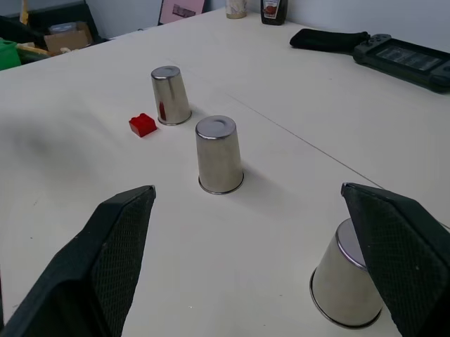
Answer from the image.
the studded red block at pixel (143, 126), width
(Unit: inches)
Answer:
1.4
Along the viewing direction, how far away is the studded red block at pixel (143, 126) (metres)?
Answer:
0.405
